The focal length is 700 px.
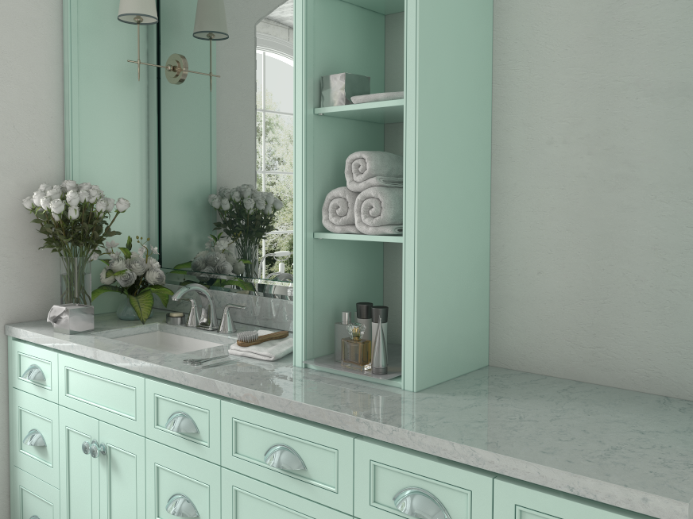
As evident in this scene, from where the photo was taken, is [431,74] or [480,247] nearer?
[431,74]

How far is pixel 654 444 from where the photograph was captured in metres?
1.66

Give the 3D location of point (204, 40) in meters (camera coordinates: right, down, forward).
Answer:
(-0.67, -1.03, 3.26)

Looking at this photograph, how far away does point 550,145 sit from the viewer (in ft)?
7.30

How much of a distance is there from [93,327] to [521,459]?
6.76ft

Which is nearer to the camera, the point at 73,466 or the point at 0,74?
the point at 73,466

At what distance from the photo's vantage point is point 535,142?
2.25 meters

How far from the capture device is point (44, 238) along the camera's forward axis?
324 cm

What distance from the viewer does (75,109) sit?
3.25 meters

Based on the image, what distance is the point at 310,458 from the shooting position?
199 centimetres

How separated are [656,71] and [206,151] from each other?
2020 mm

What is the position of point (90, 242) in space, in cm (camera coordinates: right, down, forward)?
(-112, -8, 308)

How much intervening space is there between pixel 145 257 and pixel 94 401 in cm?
105

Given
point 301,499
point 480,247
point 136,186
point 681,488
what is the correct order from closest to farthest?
1. point 681,488
2. point 301,499
3. point 480,247
4. point 136,186

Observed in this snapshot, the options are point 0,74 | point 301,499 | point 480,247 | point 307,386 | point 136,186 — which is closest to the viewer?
point 301,499

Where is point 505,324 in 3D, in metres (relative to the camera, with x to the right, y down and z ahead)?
(0.53, 0.22, 2.37)

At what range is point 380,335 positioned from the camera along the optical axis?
219cm

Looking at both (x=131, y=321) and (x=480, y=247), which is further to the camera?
(x=131, y=321)

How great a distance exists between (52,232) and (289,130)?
1186 millimetres

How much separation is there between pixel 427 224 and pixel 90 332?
1.65 m

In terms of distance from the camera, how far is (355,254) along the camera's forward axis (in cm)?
254

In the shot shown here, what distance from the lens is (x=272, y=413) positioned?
6.82 feet

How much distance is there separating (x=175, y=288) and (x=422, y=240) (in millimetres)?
1793
